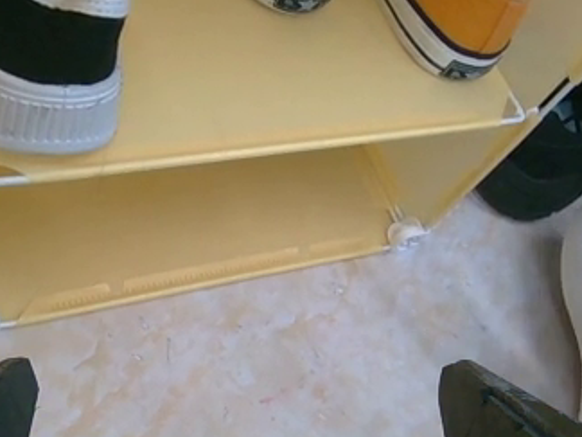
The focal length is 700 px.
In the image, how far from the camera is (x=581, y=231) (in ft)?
1.983

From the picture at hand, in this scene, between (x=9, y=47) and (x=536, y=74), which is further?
(x=536, y=74)

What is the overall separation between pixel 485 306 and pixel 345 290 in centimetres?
12.6

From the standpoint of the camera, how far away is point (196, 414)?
44.3 cm

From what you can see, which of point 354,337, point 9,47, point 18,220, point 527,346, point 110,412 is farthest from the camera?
point 527,346

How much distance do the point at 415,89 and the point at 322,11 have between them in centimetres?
7.6

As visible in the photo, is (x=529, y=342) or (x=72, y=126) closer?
(x=72, y=126)

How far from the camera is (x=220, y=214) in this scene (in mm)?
539

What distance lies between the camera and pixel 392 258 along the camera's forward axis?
1.898 feet

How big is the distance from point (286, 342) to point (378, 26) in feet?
0.724

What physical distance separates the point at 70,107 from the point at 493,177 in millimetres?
430

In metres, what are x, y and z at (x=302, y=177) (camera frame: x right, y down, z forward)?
(0.009, -0.033, 0.590)

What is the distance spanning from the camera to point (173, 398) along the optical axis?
44.4cm

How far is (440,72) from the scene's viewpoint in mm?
460

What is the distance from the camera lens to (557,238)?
2.176 ft

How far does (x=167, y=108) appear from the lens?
0.363 meters

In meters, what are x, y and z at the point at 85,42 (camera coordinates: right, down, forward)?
(-0.083, -0.071, 0.285)

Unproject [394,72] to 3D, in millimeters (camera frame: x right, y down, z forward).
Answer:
(63, -89, 450)

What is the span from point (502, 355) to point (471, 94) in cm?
21.8

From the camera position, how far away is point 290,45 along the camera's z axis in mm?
428

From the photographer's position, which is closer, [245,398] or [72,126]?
[72,126]

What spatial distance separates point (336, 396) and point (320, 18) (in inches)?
9.89

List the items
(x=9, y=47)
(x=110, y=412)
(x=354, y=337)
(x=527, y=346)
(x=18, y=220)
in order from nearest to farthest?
(x=9, y=47), (x=110, y=412), (x=18, y=220), (x=354, y=337), (x=527, y=346)
